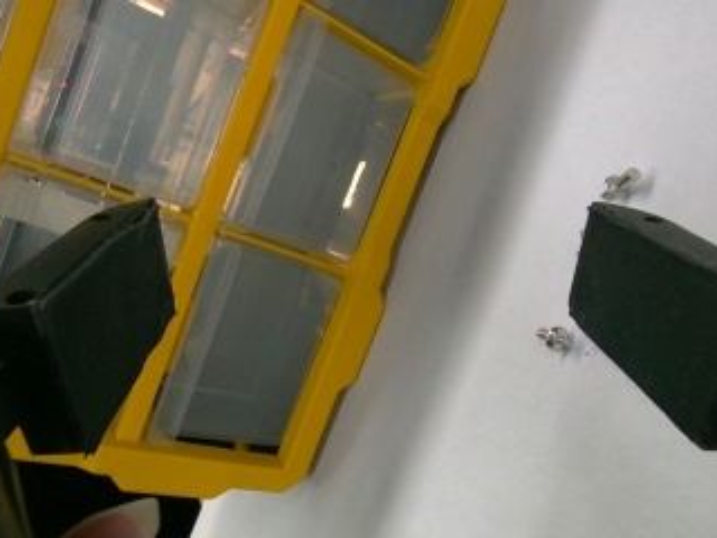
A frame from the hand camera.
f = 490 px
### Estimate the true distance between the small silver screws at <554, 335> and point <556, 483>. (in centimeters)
Approx. 5.2 cm

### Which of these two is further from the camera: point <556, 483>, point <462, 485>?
Point <462, 485>

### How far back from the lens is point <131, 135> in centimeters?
Approx. 22.1 cm

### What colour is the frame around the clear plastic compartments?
Yellow

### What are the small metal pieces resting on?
The small metal pieces are resting on a white surface.

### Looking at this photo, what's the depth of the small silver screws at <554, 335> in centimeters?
Approx. 18.6 cm

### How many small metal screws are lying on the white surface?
There are two small metal screws on the white surface.

